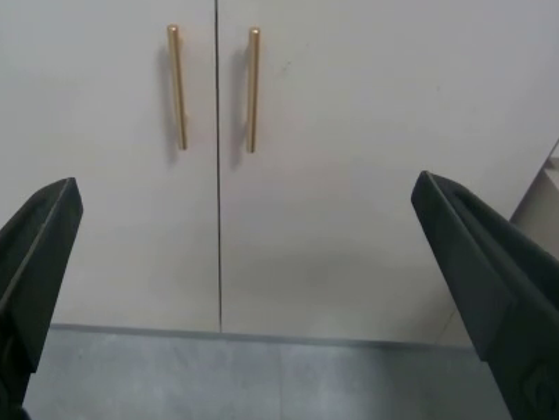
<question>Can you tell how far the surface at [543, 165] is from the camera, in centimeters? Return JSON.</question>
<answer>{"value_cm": 58.9}</answer>
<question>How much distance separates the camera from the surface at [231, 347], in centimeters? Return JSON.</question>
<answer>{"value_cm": 92.0}</answer>
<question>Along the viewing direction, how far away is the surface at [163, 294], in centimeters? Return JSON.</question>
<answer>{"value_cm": 74.6}</answer>
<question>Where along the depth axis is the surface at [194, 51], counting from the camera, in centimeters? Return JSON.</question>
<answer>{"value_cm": 45.9}</answer>
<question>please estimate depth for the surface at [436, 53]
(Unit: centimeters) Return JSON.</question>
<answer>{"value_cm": 47.8}</answer>
